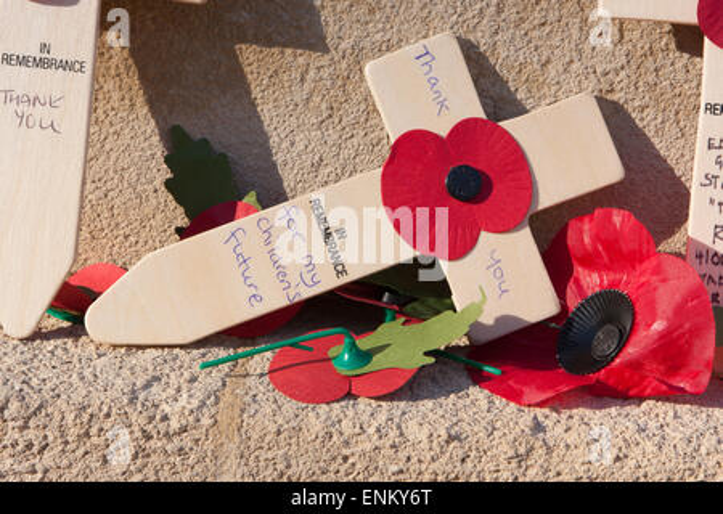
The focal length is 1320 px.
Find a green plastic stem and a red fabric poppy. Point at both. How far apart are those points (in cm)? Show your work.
Green plastic stem: at (339, 362), depth ≈ 44.4 cm
Red fabric poppy: at (649, 341), depth ≈ 44.0 cm
Gap across the image ≈ 10.3 cm
Depth gap = 44.4 - 44.0 = 0.4 cm
Distance = √(gap across the image² + depth gap²) = √(10.3² + 0.4²) = 10.3 cm
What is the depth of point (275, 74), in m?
0.497
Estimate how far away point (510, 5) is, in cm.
49.5
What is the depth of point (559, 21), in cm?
49.6
